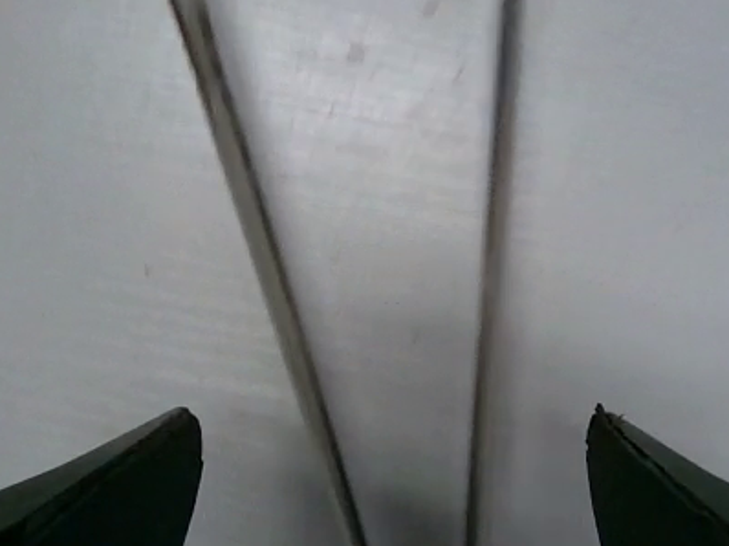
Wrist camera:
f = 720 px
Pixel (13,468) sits 19.9 cm from the camera.
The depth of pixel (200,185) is 19.2 cm.
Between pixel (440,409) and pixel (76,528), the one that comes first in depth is pixel (76,528).
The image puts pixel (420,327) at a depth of 19.0 cm.
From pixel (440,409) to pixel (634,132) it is 8.8 cm.
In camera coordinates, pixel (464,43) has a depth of 18.6 cm.
